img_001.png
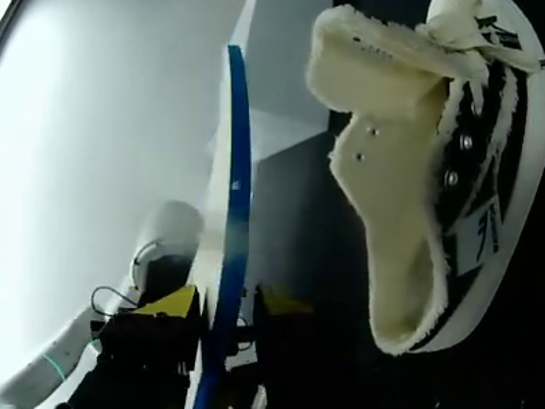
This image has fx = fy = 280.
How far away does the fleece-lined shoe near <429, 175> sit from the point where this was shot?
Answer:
The camera is 0.100 m from the fleece-lined shoe near <429, 175>.
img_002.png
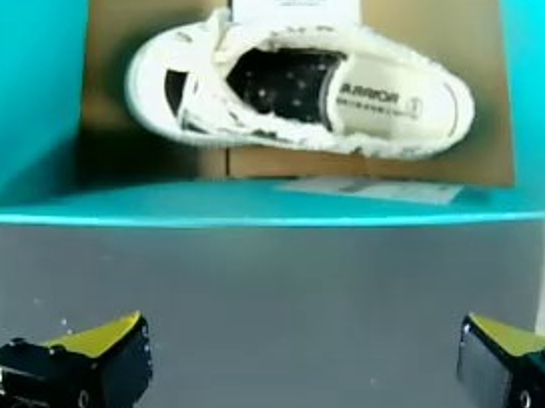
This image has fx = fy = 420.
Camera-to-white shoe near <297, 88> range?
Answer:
0.268 m from the camera.
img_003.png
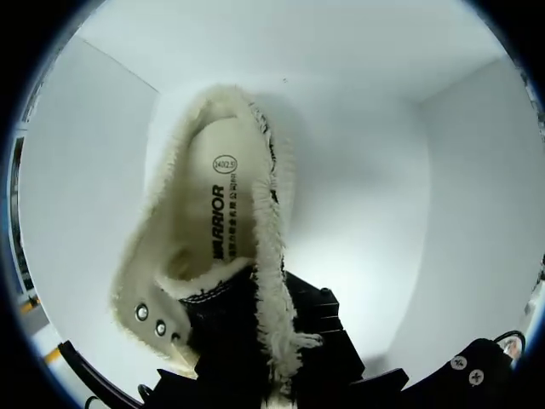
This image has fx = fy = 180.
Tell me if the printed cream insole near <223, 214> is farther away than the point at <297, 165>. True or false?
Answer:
False
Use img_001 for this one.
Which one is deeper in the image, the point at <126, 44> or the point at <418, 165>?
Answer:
The farther one is the point at <126, 44>.
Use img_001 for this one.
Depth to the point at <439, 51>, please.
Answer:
0.093 m from the camera.
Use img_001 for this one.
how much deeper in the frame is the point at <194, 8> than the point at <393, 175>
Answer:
Roughly 1.296 m farther from the camera.
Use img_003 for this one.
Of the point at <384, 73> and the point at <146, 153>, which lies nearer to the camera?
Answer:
The point at <384, 73>, it seems.
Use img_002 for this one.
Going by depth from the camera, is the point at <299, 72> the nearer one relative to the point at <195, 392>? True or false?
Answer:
True
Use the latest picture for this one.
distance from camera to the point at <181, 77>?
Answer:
About 0.118 m.
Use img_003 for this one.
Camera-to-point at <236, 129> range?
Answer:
I'd estimate 0.106 m.
